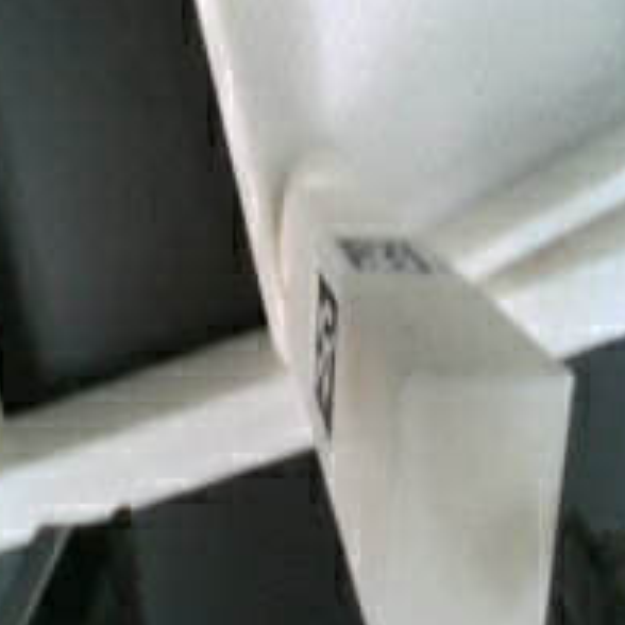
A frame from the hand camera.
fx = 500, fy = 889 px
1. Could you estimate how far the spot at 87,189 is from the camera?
21.7 cm
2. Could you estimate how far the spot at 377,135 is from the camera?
20.9 cm
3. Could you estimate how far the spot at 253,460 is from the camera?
21.3 cm
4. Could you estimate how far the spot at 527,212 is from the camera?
19.8 cm
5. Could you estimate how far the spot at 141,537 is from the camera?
25.9 cm
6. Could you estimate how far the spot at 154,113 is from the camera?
20.9 cm
